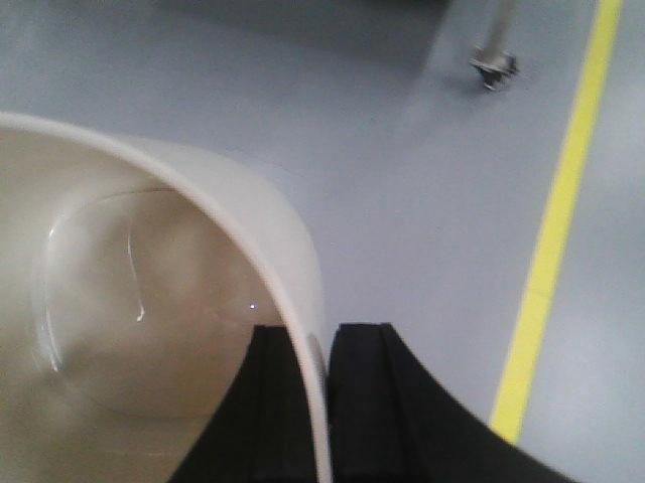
For point <423, 307> versus the grey floor at pixel <403, 171>, closer to the camera is point <423, 307>.
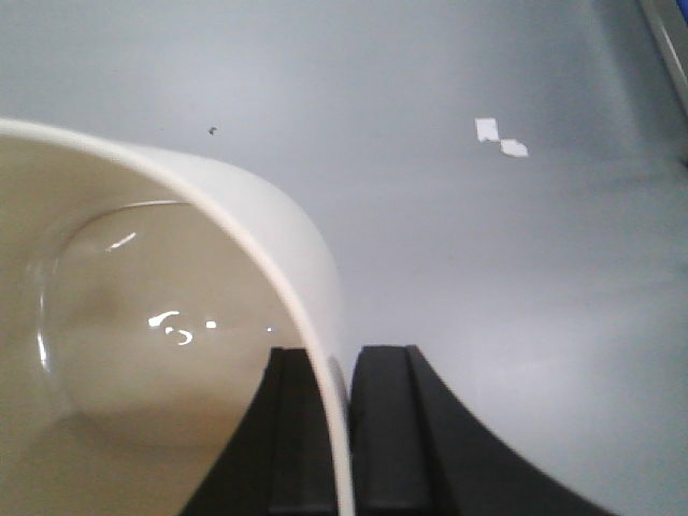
For point <654, 361> versus the white bin at pixel <162, 324>, closer to the camera is the white bin at pixel <162, 324>.
